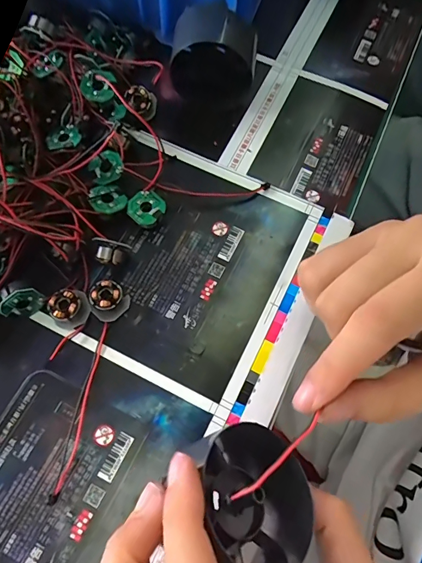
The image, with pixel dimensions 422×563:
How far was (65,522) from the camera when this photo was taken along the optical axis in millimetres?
185

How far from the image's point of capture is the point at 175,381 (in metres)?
0.210

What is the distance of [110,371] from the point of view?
21.1cm

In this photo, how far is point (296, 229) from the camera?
0.241m

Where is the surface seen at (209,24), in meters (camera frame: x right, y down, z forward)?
(-0.001, -0.150, 0.241)

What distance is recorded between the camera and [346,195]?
10.12 inches

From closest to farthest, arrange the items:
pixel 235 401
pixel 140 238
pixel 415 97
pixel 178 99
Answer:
pixel 235 401 → pixel 140 238 → pixel 178 99 → pixel 415 97

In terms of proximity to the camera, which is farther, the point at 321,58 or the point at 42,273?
the point at 321,58

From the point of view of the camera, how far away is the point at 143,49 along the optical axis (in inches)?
11.58

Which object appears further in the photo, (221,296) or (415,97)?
(415,97)

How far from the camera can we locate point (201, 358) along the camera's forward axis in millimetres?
214

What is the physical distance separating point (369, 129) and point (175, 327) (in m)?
0.184

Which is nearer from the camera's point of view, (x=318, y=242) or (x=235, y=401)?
(x=235, y=401)

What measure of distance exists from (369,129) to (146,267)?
17.3 centimetres

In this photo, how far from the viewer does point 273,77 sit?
11.35 inches

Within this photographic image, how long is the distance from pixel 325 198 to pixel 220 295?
0.299 feet

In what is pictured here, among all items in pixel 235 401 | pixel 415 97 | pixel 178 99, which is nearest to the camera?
pixel 235 401

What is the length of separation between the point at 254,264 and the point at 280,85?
0.452 ft

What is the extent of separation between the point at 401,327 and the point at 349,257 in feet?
0.129

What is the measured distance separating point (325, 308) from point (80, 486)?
139 millimetres

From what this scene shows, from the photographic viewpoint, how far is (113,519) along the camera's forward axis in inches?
7.32

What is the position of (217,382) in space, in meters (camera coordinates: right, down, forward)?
(0.003, 0.052, 0.210)

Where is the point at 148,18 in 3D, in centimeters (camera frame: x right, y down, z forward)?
(-4.3, -18.0, 28.4)
